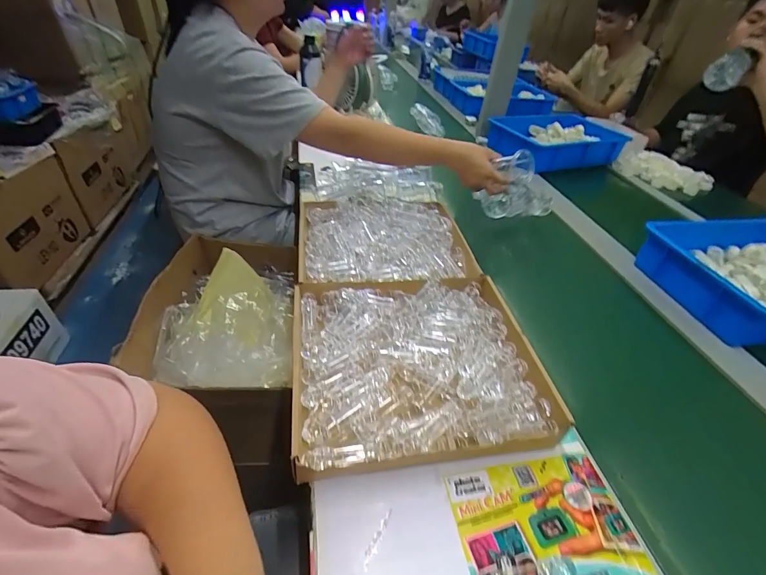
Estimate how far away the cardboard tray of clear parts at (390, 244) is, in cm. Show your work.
Edge pixels: (304, 252), (471, 252)
Actual size ≈ 31.5 cm
Size in pixels = 471 − 304 = 167 px
Focal length ≈ 370 px
Depth = focal length × actual size ÷ size in pixels = 370 × 31.5 ÷ 167 = 69.8 cm
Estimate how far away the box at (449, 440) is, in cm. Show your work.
Edge pixels: (291, 456), (570, 415)
Actual size ≈ 38.1 cm
Size in pixels = √((570 − 291)² + (456 − 415)²) = 282 px
Depth = focal length × actual size ÷ size in pixels = 370 × 38.1 ÷ 282 = 50.0 cm
